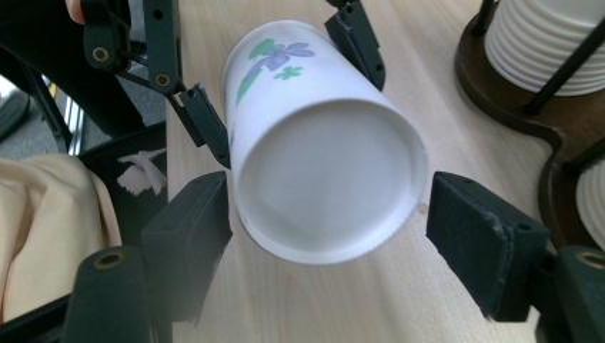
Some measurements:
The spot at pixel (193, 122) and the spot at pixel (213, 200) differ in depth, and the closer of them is the spot at pixel (213, 200).
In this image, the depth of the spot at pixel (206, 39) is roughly 26.0 cm.
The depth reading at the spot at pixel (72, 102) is 122.9 cm.
